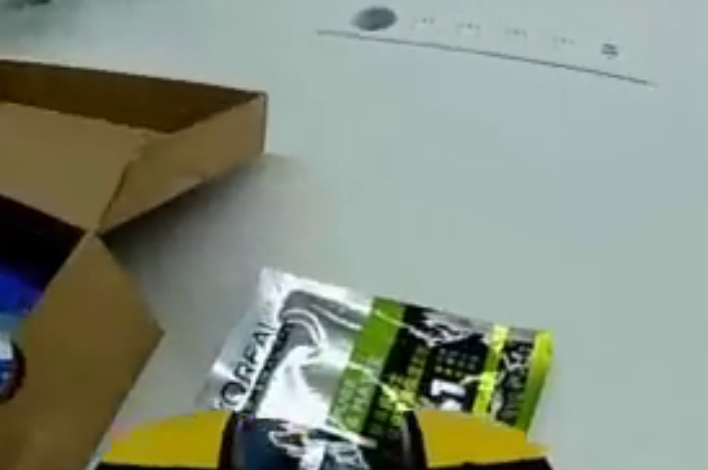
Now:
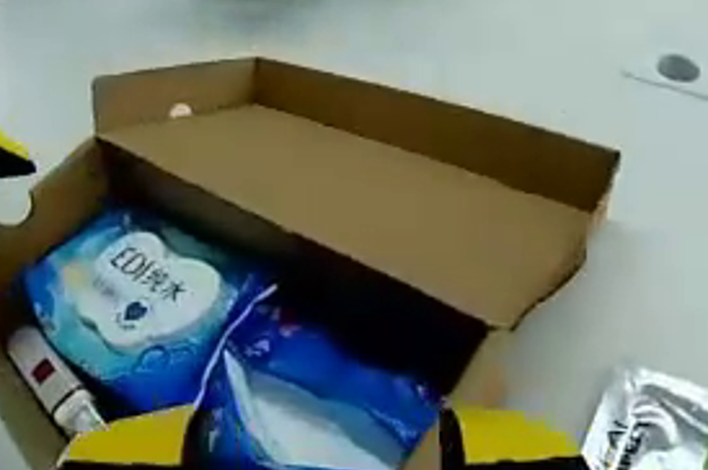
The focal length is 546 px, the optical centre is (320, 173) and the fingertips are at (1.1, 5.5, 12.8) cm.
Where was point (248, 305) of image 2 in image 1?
out of view
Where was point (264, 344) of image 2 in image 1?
out of view
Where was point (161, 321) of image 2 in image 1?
out of view
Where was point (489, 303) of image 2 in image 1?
[87, 214]
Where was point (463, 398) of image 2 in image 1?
[58, 284]
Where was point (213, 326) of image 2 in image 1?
out of view
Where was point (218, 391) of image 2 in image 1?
out of view
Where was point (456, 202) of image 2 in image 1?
[99, 148]
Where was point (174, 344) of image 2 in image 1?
out of view
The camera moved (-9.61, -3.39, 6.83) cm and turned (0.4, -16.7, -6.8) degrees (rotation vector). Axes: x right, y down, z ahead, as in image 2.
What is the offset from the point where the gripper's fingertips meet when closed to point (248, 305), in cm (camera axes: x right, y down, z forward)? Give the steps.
Match in image 1: out of view, so can't triangulate
Depth ~ 26.1 cm
Right of the camera ~ -3.6 cm
Down from the camera ~ 6.5 cm
Offset = (right, down, depth) - fingertips = (-3.6, 6.5, 26.1) - (1.1, 5.5, 12.8) = (-4.7, 1.0, 13.3) cm
Between the fingers? no
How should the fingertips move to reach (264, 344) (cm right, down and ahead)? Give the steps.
Match in image 1: out of view, so can't triangulate
Depth ~ 24.4 cm
Right of the camera ~ -2.6 cm
Down from the camera ~ 8.0 cm
Offset = (right, down, depth) - fingertips = (-2.6, 8.0, 24.4) - (1.1, 5.5, 12.8) = (-3.7, 2.5, 11.6) cm
Between the fingers? no
